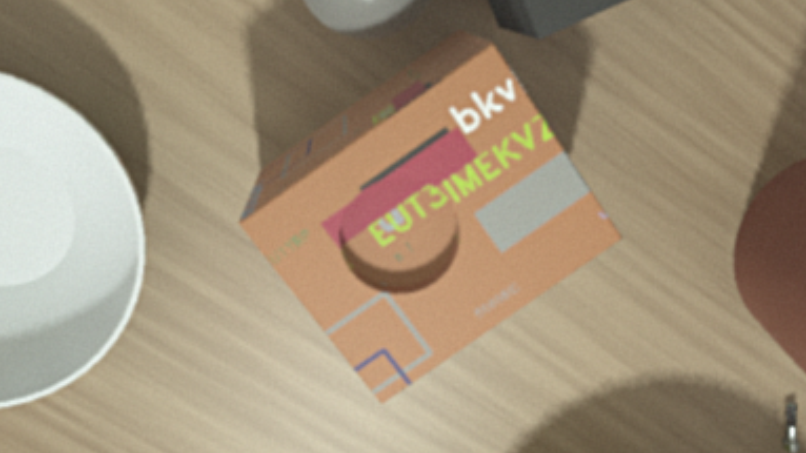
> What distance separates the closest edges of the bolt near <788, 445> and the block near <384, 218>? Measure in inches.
~4.8in
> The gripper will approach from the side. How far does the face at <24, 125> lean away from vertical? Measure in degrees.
~55 degrees
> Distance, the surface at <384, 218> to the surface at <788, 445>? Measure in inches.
~7.6in
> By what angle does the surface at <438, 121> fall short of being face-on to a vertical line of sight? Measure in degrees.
~0 degrees
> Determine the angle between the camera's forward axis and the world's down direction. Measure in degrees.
~16 degrees
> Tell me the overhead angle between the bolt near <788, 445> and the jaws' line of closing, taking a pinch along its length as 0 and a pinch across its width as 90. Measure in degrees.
~88 degrees
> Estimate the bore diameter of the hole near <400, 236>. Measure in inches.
~1.3in
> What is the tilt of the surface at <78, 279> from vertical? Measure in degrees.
~56 degrees
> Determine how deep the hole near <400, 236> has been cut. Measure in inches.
~0.3in
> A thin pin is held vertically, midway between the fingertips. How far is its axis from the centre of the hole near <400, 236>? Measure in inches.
~0.2in
